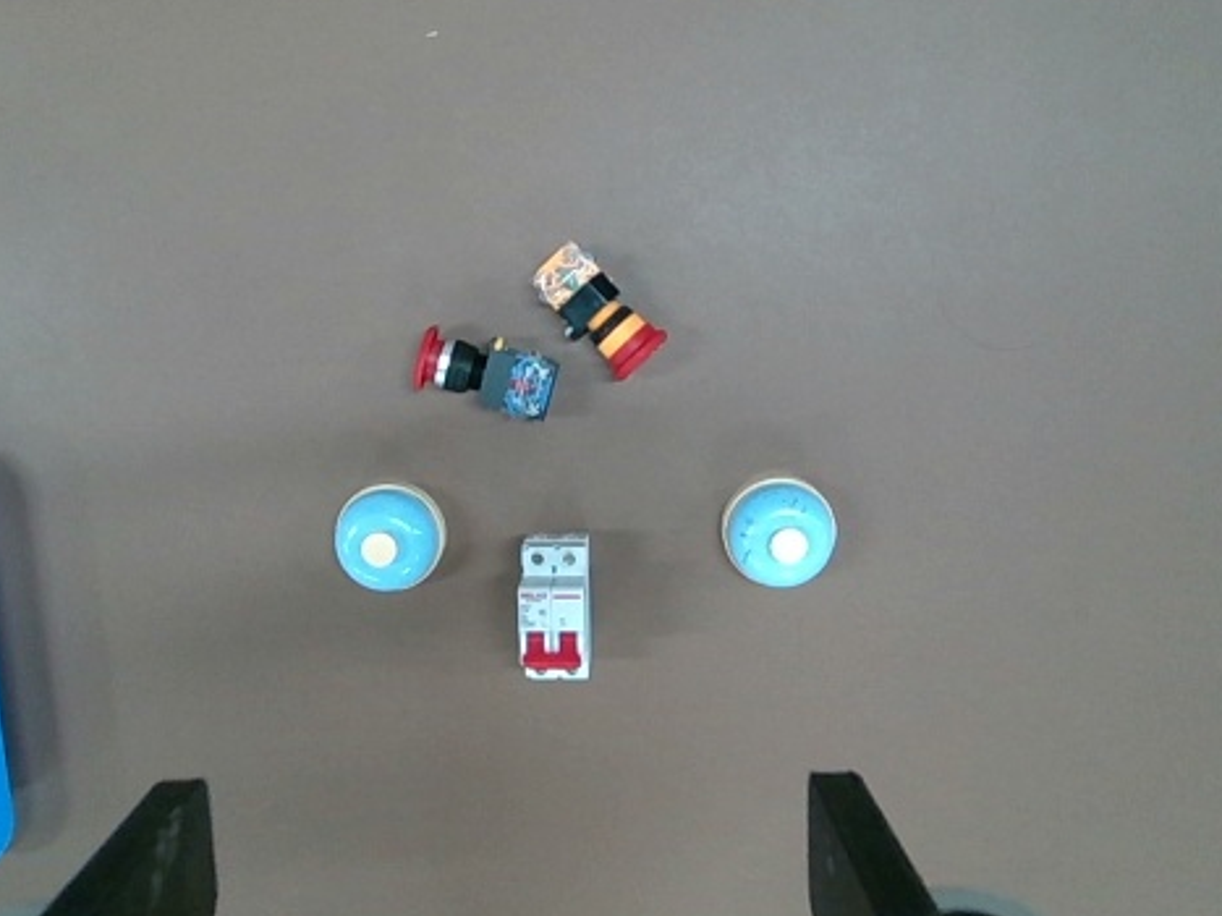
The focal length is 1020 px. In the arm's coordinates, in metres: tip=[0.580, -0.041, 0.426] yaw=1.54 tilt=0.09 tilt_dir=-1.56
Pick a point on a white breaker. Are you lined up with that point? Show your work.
White breaker: pixel (556, 603)
Going straight down, the gripper lands at: (615, 439)
Error right in the picture: about -0.029 m
Error up in the picture: about -0.080 m
Picture right, in the arm's axes = (cos(yaw), sin(yaw)) = (cos(1.54), sin(1.54)) = (0.031, 1.000)
Picture up, in the arm's axes = (-sin(yaw), cos(yaw)) = (-1.000, 0.031)
Move = error right * picture right + error up * picture up = -0.029 * (0.031, 1.000) + (-0.080) * (-1.000, 0.031) = (0.079, -0.031) m
Target = tip + move = (0.580, -0.041) + (0.079, -0.031) = (0.659, -0.072) m
Distance to move = sqrt(0.079^2 + (-0.031)^2) = 0.085 m
Lined up (within 0.02 m)? 0.085 >= 0.02, so no
